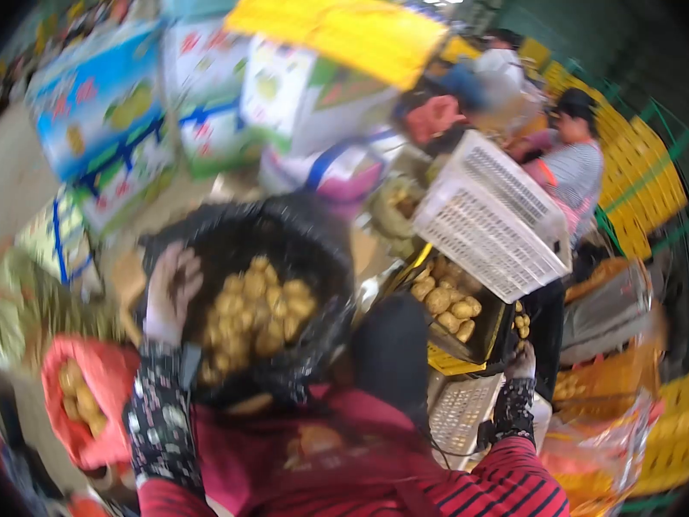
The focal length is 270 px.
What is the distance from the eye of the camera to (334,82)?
497 millimetres

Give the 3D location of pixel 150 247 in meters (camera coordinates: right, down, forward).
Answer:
(-0.421, -0.026, 0.464)

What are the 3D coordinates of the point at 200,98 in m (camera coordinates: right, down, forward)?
(-0.478, -0.531, 0.665)

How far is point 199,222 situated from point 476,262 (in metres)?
0.793

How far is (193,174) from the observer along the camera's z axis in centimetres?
91.8

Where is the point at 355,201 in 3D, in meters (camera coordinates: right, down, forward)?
(0.036, -0.185, 0.842)

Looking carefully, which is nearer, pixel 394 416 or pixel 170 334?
pixel 170 334

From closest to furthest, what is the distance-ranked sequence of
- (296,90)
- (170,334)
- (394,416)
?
(170,334) → (394,416) → (296,90)

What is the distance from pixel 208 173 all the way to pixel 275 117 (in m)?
0.515

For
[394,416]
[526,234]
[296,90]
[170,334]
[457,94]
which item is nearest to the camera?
[170,334]

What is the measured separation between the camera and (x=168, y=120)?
26.47 inches

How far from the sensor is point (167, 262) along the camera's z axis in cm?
33.5

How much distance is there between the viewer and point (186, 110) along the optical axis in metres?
0.673

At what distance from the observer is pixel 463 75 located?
5.393 feet

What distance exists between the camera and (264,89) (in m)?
0.576

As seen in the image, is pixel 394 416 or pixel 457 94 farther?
pixel 457 94

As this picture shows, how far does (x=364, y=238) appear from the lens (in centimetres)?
64.4

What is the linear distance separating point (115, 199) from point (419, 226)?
40.78 inches

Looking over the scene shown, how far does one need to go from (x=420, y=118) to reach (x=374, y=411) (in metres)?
1.506

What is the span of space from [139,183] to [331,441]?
0.955 m

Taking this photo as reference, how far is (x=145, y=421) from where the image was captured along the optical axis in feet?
0.763

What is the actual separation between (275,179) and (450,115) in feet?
3.601

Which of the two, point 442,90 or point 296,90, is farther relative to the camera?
point 442,90
